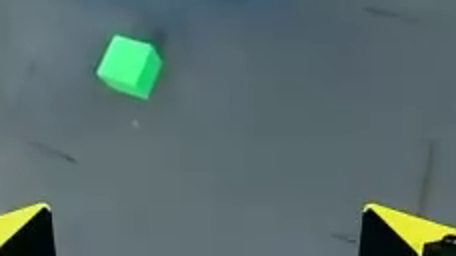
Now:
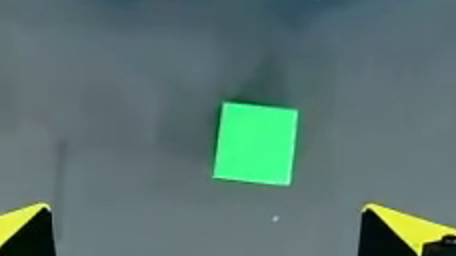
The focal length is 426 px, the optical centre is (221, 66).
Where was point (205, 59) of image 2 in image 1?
[126, 25]
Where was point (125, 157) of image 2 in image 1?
[67, 72]
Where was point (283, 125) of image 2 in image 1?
[140, 50]
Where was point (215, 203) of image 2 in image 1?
[105, 105]
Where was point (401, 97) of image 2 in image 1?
[238, 63]
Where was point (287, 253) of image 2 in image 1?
[137, 147]
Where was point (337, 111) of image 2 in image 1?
[191, 64]
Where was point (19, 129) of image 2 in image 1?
[17, 50]
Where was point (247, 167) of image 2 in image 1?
[114, 69]
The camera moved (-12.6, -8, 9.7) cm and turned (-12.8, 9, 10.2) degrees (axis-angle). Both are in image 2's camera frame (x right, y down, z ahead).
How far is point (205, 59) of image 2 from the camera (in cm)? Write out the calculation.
Same point in image 1: (126, 25)
Lens distortion: small
Without the rotation = (126, 25) rotated by (12.8, -9, -10.2) degrees = (31, -53)
Disparity in x = 31 - 205 = -174 px
Pixels from centre = 31 - 221 = -190 px
Depth = (focal length * move right - pixels from centre * move ahead) / disparity = (426 * (-12.6) - (-190) * 9.7) / (-174) = (-5367.6 - (-1843)) / (-174) = -3524.6 / (-174) = 20.3 cm
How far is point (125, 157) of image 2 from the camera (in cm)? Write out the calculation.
Same point in image 1: (67, 72)
Lens distortion: too large to triangulate
Estimated depth: about 19.2 cm
